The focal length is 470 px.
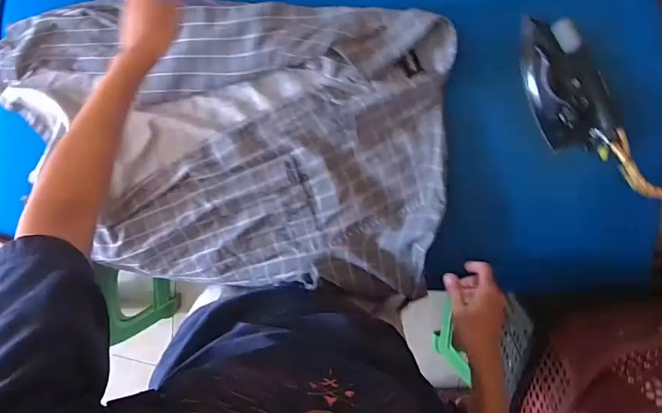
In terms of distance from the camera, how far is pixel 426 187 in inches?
25.50

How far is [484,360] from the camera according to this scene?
20.86 inches

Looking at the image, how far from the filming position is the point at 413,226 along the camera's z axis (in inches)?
25.42

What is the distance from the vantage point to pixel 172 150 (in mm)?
657

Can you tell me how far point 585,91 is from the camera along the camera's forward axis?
60.1cm

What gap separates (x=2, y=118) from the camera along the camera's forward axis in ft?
2.07

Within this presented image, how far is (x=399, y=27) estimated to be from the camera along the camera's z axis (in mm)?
609

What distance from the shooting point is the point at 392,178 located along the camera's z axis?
658mm
